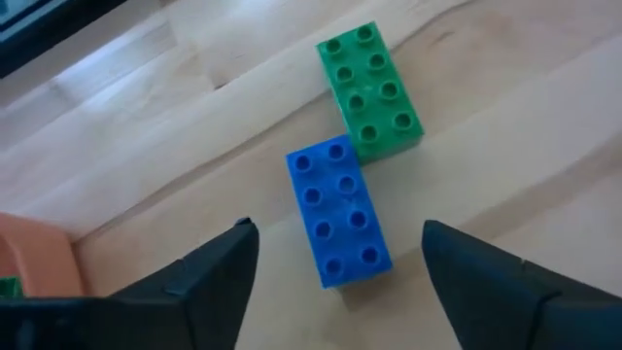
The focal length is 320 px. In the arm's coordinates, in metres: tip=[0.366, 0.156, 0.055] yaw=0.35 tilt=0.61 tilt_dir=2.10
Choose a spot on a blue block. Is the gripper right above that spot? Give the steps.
Blue block: pixel (338, 214)
Going straight down, the gripper lands at: (345, 237)
Gap right in the image ≈ -0.003 m
Gap up in the image ≈ 0.010 m
Image right, in the arm's axes = (cos(yaw), sin(yaw)) = (cos(0.35), sin(0.35)) = (0.939, 0.343)
Image up, in the arm's axes = (-sin(yaw), cos(yaw)) = (-0.343, 0.939)
Move = gap right × image right + gap up × image up = -0.003 × (0.939, 0.343) + 0.010 × (-0.343, 0.939) = (-0.006, 0.008) m
New position = tip + move = (0.366, 0.156) + (-0.006, 0.008) = (0.360, 0.164) m
Distance to move = √((-0.006)² + 0.008²) = 0.010 m
Lined up (within 0.02 m)? 0.010 < 0.02, so yes
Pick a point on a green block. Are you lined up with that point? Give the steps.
Green block: pixel (370, 89)
Going straight down, the gripper lands at: (345, 237)
Gap right in the image ≈ 0.013 m
Gap up in the image ≈ 0.068 m
Image right, in the arm's axes = (cos(yaw), sin(yaw)) = (cos(0.35), sin(0.35)) = (0.939, 0.343)
Image up, in the arm's axes = (-sin(yaw), cos(yaw)) = (-0.343, 0.939)
Move = gap right × image right + gap up × image up = 0.013 × (0.939, 0.343) + 0.068 × (-0.343, 0.939) = (-0.011, 0.068) m
New position = tip + move = (0.366, 0.156) + (-0.011, 0.068) = (0.355, 0.224) m
Distance to move = √((-0.011)² + 0.068²) = 0.069 m
Lined up (within 0.02 m)? 0.069 ≥ 0.02, so no
